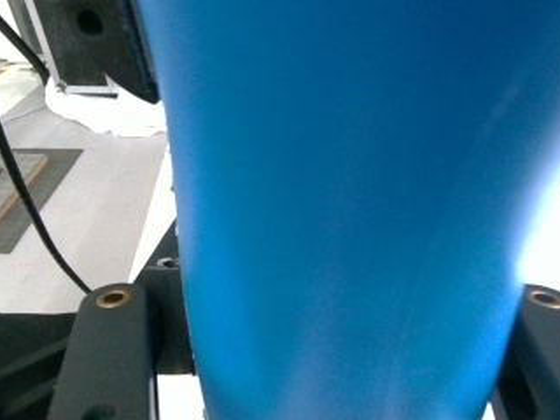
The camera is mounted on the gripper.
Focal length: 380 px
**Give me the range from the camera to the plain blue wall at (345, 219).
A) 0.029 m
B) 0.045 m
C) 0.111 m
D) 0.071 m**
B)

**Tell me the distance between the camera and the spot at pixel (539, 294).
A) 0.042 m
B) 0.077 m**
B)

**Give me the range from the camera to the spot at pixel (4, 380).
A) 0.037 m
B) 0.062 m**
B)

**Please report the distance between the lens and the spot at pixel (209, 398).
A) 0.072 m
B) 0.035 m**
A)

